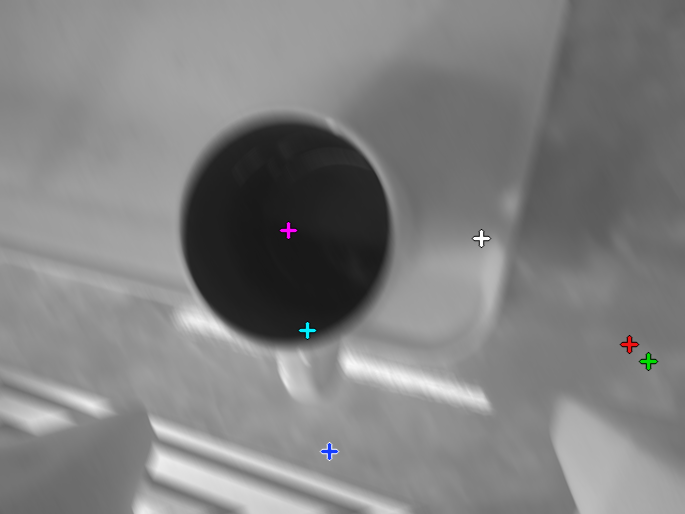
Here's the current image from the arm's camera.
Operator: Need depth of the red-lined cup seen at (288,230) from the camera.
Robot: About 8.7 in.
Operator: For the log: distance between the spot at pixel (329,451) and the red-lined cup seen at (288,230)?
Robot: About 5.1 in.
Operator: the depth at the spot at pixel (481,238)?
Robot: About 8.1 in.
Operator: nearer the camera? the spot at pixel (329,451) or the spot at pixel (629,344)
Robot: The spot at pixel (629,344).
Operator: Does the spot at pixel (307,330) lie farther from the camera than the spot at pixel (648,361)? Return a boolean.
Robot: False
